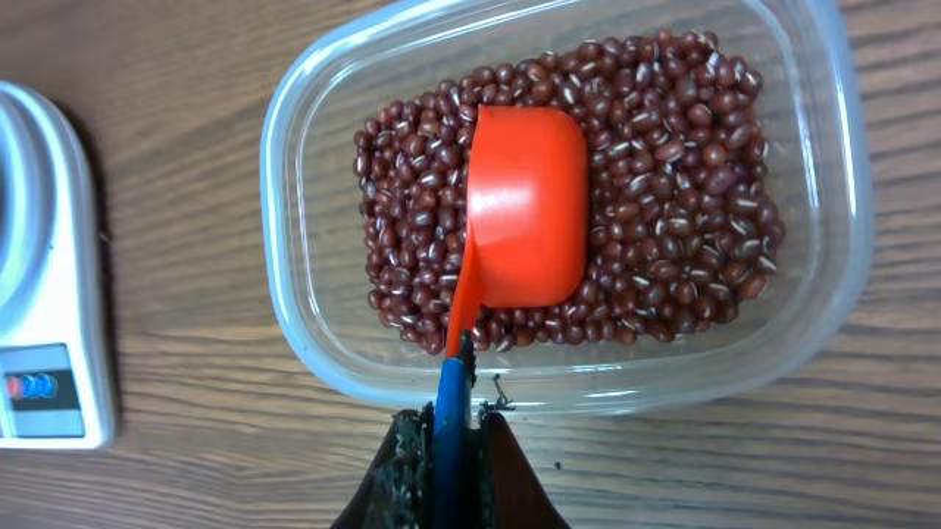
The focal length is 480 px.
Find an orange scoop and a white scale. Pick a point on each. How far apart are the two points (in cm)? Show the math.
Orange scoop: pixel (527, 171), depth ≈ 13.2 cm
White scale: pixel (56, 391), depth ≈ 26.9 cm
Offset across the image ≈ 26.8 cm
Depth offset = 26.9 - 13.2 = 13.7 cm
Straight-line distance = √(offset across the image² + depth offset²) = √(26.8² + 13.7²) = 30.1 cm
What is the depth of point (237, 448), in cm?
24.8
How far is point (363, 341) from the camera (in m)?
0.223
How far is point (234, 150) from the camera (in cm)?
25.1
